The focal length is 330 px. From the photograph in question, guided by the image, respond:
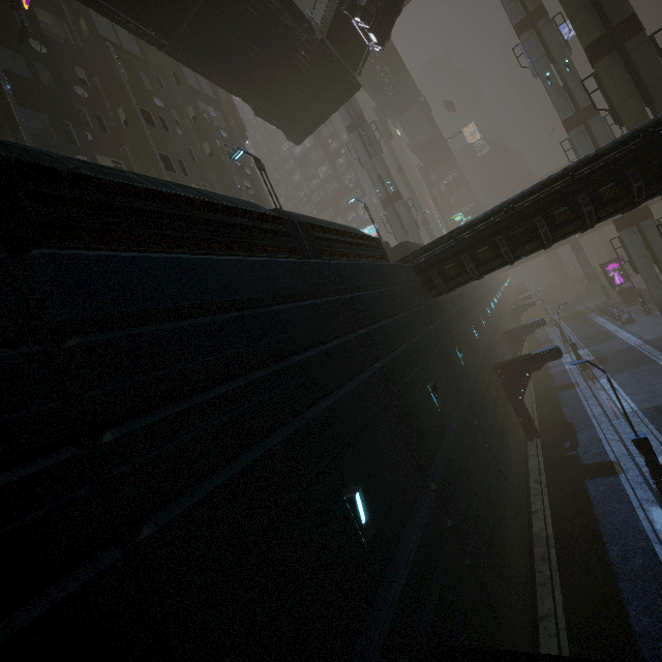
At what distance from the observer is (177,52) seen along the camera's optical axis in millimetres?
16094

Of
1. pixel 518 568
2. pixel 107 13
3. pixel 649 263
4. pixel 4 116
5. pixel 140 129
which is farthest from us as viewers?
pixel 649 263

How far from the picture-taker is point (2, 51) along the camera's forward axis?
556 inches

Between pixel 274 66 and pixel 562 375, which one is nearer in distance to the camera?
pixel 274 66

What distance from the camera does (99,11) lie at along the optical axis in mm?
14023

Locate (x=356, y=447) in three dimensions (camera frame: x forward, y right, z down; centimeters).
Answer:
(631, 48, 222)

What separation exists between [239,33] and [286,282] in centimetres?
1776

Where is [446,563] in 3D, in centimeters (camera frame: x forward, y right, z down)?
(686, 239, 481)

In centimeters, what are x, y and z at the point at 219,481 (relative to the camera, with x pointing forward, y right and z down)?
(369, -124, 168)

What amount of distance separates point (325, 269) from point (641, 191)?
10.8 m

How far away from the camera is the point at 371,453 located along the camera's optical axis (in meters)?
6.64

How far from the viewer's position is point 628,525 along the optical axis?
11641 millimetres

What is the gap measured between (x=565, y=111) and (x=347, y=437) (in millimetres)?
34106

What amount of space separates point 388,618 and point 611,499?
1329cm

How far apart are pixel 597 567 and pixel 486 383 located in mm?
8339

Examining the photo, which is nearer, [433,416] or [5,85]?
[433,416]

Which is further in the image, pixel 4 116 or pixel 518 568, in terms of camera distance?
pixel 4 116

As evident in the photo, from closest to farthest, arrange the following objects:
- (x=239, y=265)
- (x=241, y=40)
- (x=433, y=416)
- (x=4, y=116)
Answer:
(x=239, y=265) → (x=433, y=416) → (x=4, y=116) → (x=241, y=40)

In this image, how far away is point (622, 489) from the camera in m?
13.3

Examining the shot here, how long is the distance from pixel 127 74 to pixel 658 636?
32325 millimetres

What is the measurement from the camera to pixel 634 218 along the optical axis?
84.1 ft

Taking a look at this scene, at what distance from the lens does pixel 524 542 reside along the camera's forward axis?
40.7 ft

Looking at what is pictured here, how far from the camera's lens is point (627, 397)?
787 inches
